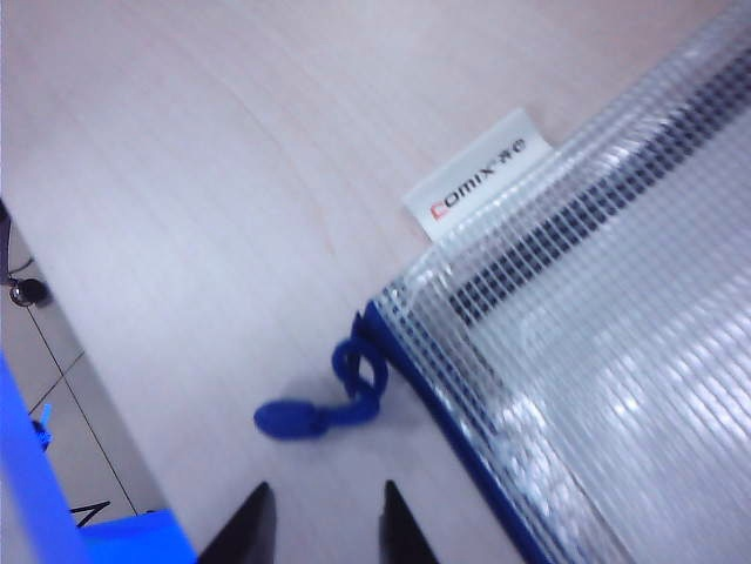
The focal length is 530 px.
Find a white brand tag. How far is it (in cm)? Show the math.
Position in the image: (477, 176)
Opposite edges: (417, 220), (535, 128)
Span in the image = √((535 − 417)² + (220 − 128)²) = 150 px
Physical span ≈ 4.3 cm
Distance = focal length × physical span / span in the image = 530 × 4.3 / 150 = 15.2 cm
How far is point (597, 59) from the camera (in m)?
0.152
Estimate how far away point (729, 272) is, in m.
0.129
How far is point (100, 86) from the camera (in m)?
0.233
